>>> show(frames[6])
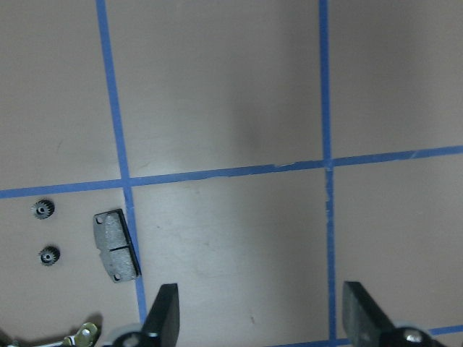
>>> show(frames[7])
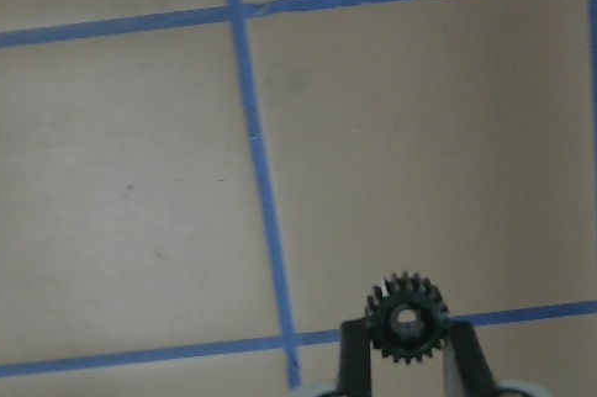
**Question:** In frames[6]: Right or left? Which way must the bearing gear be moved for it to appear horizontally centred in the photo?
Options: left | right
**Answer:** right

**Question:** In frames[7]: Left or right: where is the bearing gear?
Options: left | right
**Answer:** right

